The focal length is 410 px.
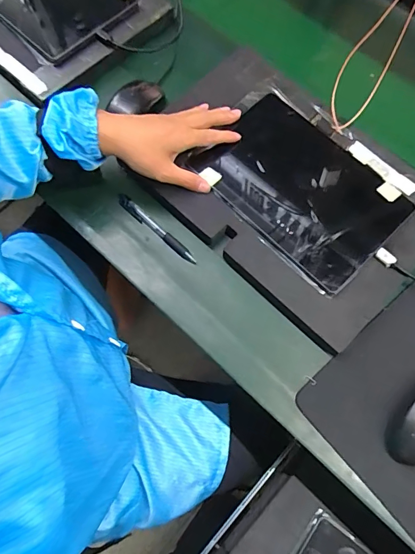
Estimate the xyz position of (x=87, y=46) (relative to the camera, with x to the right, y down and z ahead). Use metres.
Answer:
(-0.170, -0.326, 0.580)

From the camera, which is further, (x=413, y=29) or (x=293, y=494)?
(x=413, y=29)

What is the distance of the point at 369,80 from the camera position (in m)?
0.648

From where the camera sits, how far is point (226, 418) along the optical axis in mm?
635

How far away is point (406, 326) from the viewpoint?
1.598 feet

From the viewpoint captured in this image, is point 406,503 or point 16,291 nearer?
point 16,291

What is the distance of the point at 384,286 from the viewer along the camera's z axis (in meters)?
0.492

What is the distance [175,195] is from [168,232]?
0.160 ft

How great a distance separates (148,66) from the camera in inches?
24.17

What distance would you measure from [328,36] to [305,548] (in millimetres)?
742

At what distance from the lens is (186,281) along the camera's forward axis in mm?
514

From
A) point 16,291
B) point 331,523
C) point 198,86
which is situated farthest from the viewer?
point 198,86

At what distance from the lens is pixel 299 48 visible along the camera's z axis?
686 mm

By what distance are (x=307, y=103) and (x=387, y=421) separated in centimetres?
42.0

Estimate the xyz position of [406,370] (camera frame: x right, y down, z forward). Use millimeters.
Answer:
(229, 108, 473)

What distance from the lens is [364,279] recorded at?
49.6 cm

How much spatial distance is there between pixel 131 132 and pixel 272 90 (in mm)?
221

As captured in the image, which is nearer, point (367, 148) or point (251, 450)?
point (367, 148)

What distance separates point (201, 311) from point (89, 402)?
164mm

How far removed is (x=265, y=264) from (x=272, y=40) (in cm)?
43.5

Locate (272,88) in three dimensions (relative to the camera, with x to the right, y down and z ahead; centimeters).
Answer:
(9.0, -26.2, 57.0)

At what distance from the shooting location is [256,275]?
49.4 centimetres

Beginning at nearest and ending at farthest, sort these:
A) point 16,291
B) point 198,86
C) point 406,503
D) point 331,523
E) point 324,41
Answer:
point 16,291 → point 406,503 → point 331,523 → point 198,86 → point 324,41
